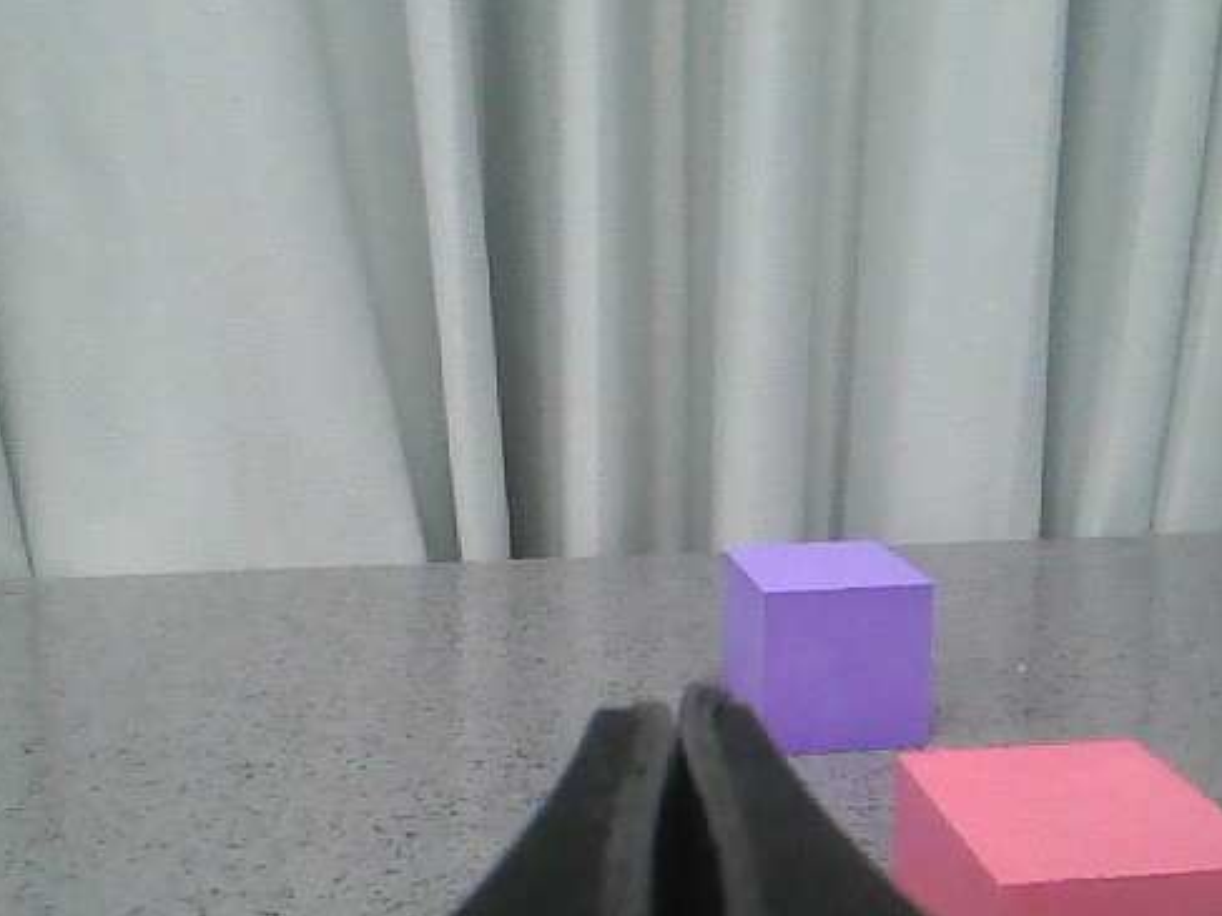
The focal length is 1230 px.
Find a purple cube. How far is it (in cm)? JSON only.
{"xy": [831, 618], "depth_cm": 41.6}
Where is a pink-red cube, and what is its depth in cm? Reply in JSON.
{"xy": [1077, 864], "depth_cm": 24.0}
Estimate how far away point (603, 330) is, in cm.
66.5
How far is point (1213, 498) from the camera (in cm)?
73.9
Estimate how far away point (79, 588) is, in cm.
62.4
